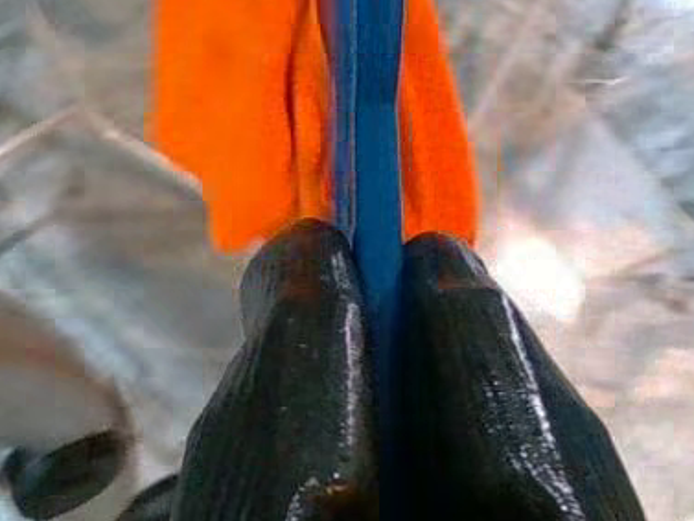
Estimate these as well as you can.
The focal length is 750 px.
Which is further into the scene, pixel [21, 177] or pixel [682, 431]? The farther one is pixel [21, 177].
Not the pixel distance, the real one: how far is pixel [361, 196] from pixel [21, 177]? Somewhere around 1.100 m.
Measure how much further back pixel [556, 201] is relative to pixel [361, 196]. By about 0.978 m.
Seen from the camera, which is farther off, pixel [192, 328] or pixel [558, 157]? The more distant is pixel [558, 157].
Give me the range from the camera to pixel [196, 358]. Estimated at 0.917 m.
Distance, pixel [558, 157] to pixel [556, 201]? About 0.085 m, straight-line.
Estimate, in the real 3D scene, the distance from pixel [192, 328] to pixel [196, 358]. The distance is about 0.042 m.
